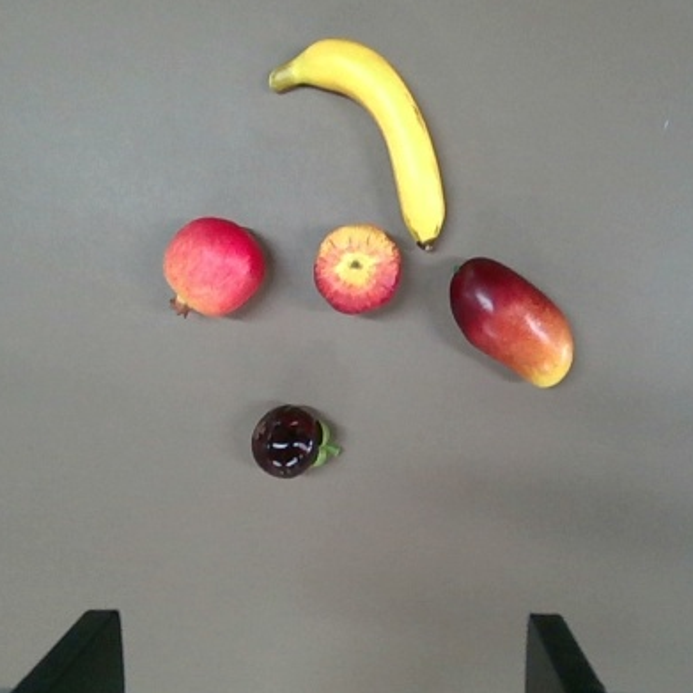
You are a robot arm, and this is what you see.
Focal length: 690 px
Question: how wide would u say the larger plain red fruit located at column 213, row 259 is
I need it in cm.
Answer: 7.9 cm.

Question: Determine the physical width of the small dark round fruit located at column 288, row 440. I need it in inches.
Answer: 2.4 in.

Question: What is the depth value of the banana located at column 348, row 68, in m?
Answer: 0.534 m.

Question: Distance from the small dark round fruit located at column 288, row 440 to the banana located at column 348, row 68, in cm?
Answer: 29.9 cm.

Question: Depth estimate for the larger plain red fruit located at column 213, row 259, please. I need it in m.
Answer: 0.534 m.

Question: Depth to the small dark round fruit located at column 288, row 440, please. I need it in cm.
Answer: 56.9 cm.

